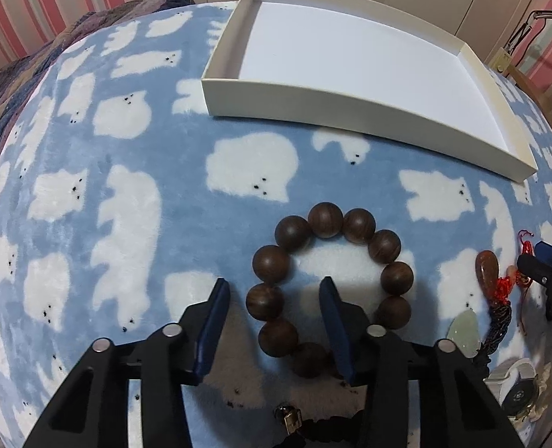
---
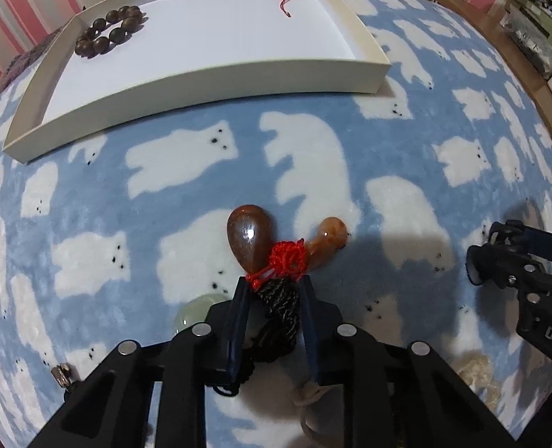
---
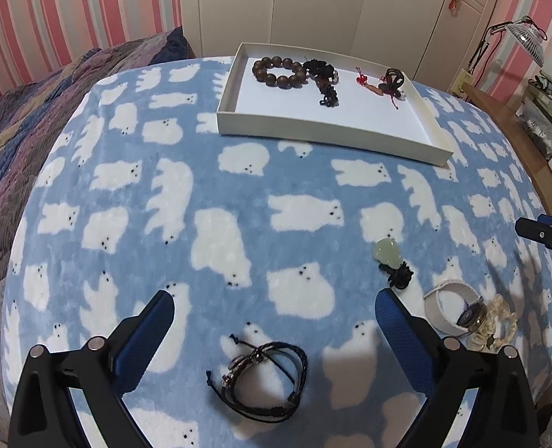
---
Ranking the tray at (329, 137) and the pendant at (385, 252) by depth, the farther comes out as the tray.
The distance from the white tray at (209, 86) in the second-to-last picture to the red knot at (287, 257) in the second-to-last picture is 117 millimeters.
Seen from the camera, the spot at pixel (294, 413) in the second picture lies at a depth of 113 millimeters.
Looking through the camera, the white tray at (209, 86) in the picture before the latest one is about 137 millimeters away.
